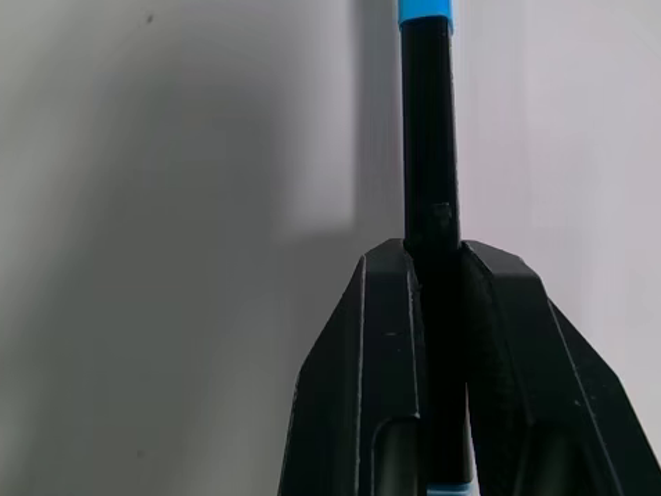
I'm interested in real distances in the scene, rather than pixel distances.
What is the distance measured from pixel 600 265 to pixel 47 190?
0.123 meters

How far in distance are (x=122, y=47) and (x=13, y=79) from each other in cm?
2.5

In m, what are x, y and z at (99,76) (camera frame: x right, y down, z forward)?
(-0.055, -0.041, 0.129)

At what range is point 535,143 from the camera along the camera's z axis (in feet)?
0.415

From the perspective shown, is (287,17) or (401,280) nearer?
(401,280)

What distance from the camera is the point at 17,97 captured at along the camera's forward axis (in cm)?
12.6

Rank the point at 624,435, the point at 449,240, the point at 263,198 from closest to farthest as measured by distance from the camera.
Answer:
the point at 624,435
the point at 449,240
the point at 263,198

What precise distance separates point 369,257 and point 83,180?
74 mm

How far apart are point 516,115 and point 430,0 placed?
0.042m

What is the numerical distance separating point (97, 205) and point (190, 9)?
55mm

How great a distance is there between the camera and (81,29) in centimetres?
13.2

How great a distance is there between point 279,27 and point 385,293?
0.300ft

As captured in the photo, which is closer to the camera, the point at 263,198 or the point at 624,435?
the point at 624,435

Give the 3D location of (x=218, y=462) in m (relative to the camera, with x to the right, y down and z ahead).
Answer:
(-0.022, 0.041, 0.108)

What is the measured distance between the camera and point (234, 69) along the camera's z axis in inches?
5.22

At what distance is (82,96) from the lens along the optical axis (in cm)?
12.8

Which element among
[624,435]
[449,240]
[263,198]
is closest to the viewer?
[624,435]

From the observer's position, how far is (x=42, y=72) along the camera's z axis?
128 mm

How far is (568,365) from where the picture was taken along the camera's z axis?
0.209ft

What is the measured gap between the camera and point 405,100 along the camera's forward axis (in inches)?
3.90

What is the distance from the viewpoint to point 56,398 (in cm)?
11.0

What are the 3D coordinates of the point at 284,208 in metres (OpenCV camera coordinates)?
(-0.010, -0.009, 0.124)
